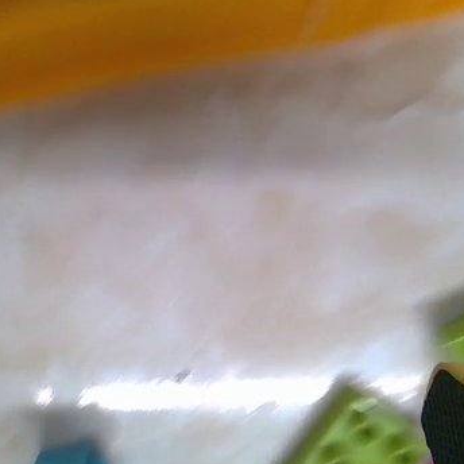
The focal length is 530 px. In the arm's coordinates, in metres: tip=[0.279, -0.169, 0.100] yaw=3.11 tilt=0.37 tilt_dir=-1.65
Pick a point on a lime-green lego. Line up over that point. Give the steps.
Lime-green lego: at (351, 459)
Spot straight below the gripper: (158, 270)
Offset right in the image ~ 0.066 m
Offset up in the image ~ -0.063 m
Image right, in the arm's axes = (cos(yaw), sin(yaw)) = (cos(3.11), sin(3.11)) = (-1.000, 0.032)
Image up, in the arm's axes = (-sin(yaw), cos(yaw)) = (-0.032, -1.000)
Move = offset right * image right + offset up * image up = 0.066 * (-1.000, 0.032) + (-0.063) * (-0.032, -1.000) = (-0.064, 0.065) m
Target = tip + move = (0.279, -0.169) + (-0.064, 0.065) = (0.215, -0.104) m
Length of the move = sqrt((-0.064)**2 + 0.065**2) = 0.091 m
Already lined up (within 0.02 m)? 0.091 >= 0.02, so no
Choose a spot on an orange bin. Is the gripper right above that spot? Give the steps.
Orange bin: at (140, 14)
Spot straight below the gripper: (158, 270)
Offset right in the image ~ -0.004 m
Offset up in the image ~ 0.077 m
Image right, in the arm's axes = (cos(yaw), sin(yaw)) = (cos(3.11), sin(3.11)) = (-1.000, 0.032)
Image up, in the arm's axes = (-sin(yaw), cos(yaw)) = (-0.032, -1.000)
Move = offset right * image right + offset up * image up = -0.004 * (-1.000, 0.032) + 0.077 * (-0.032, -1.000) = (0.002, -0.077) m
Target = tip + move = (0.279, -0.169) + (0.002, -0.077) = (0.281, -0.246) m
Length of the move = sqrt(0.002**2 + (-0.077)**2) = 0.077 m
Lined up (within 0.02 m)? 0.077 >= 0.02, so no
